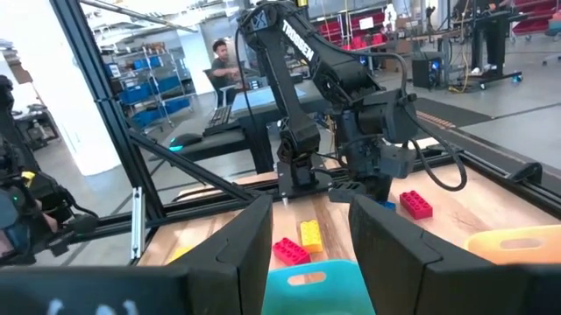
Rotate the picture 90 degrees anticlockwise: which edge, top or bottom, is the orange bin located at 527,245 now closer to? Top.
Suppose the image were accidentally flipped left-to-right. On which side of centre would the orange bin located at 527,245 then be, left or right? Left.
